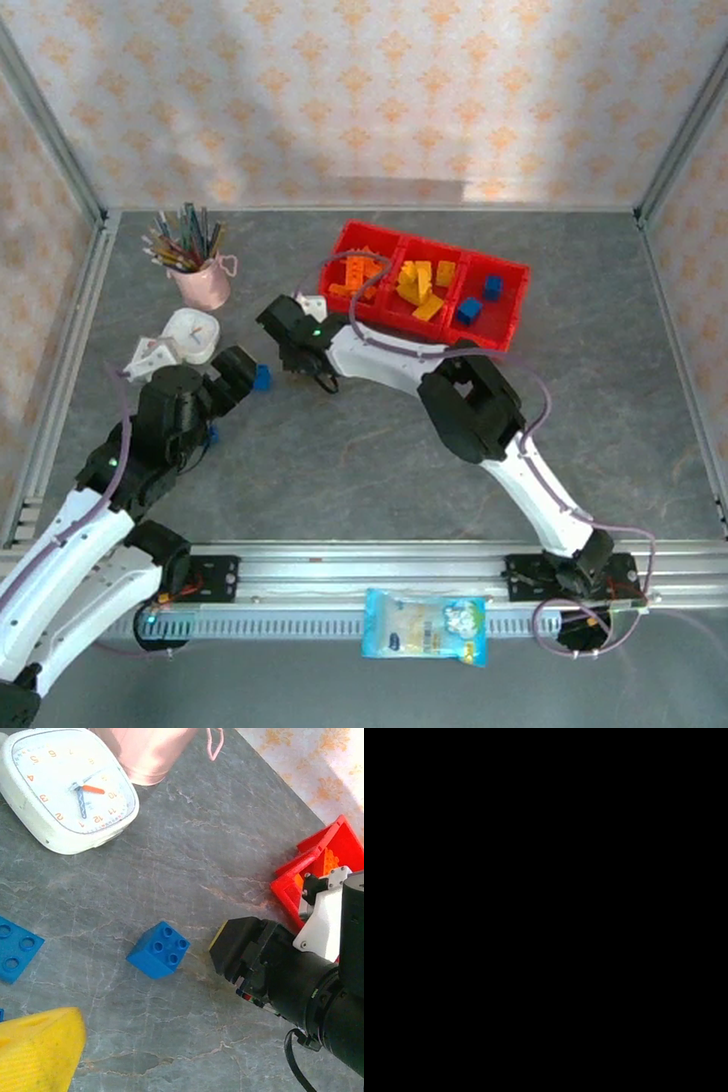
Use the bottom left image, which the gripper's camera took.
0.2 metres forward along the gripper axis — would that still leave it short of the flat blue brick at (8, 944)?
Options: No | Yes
No
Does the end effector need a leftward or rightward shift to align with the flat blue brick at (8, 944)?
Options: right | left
left
